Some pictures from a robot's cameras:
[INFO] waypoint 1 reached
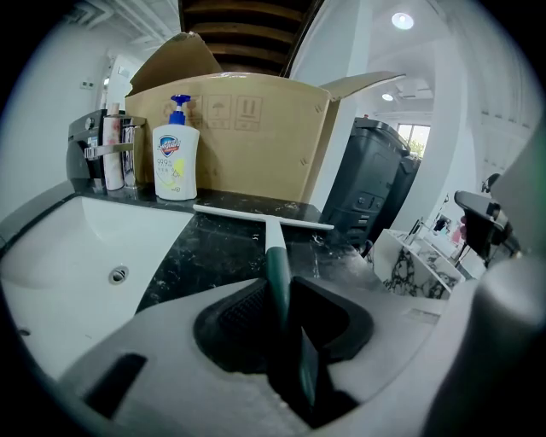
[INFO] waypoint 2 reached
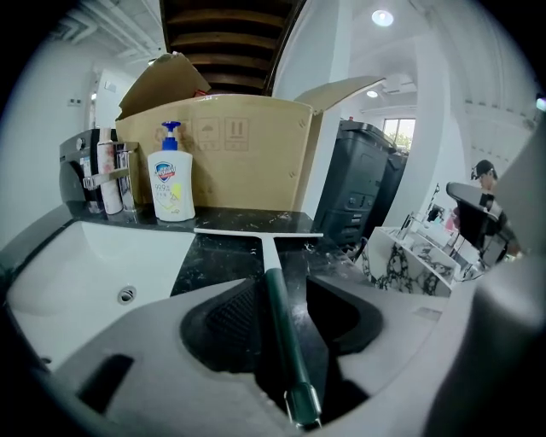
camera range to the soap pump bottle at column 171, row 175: 19.6cm
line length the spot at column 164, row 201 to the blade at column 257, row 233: 20.1cm
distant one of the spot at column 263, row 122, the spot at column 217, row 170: the spot at column 217, row 170
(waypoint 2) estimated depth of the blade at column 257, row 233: 24.9cm
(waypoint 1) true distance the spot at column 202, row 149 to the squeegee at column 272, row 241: 26.7cm
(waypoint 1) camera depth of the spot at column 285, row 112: 21.8cm
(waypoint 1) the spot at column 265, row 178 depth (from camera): 31.2cm
